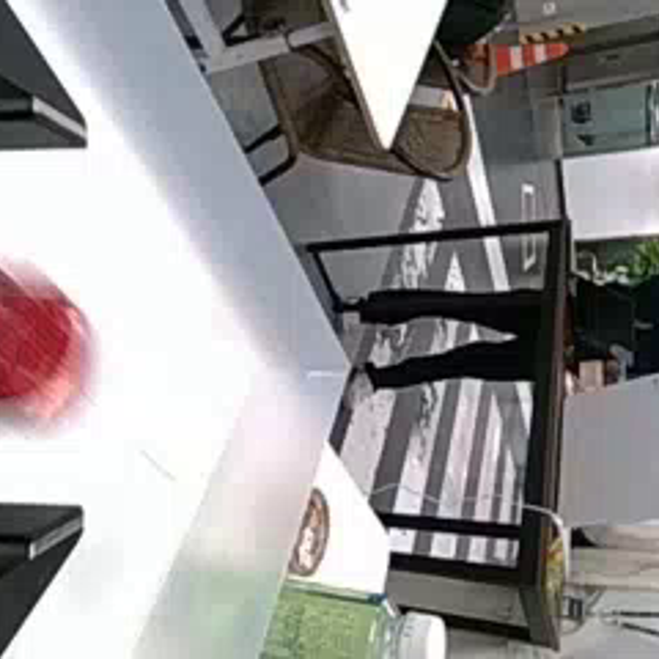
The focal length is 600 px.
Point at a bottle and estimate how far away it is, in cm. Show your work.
Pixel: (330, 624)
Endpoints: (273, 620), (440, 620)
Size in the image = 440 - 273 = 167 px
Actual size ≈ 10.5 cm
Depth = focal length × actual size / size in the image = 600 × 10.5 / 167 = 37.7 cm
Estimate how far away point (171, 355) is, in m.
0.414
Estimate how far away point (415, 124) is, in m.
1.547
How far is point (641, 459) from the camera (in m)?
1.207
